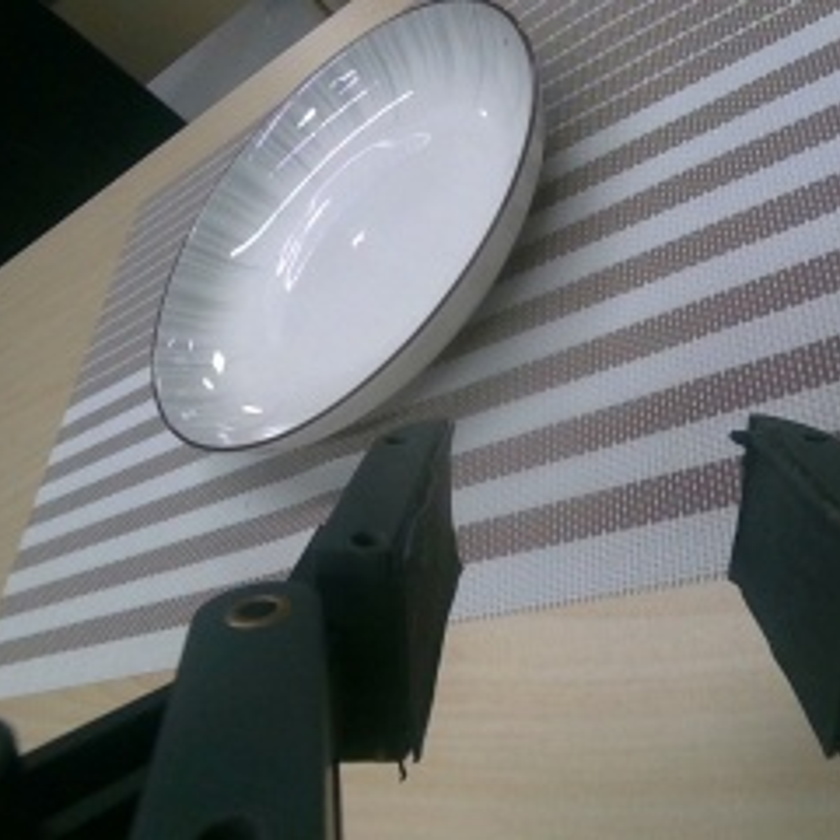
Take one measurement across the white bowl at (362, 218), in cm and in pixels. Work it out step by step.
Real size ≈ 17.2 cm
Opposite edges: (167, 422), (530, 58)
Size in pixels = √((530 - 167)² + (422 - 58)²) = 514 px
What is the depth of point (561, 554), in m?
0.19
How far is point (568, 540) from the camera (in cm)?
18.9
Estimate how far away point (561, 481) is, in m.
0.20
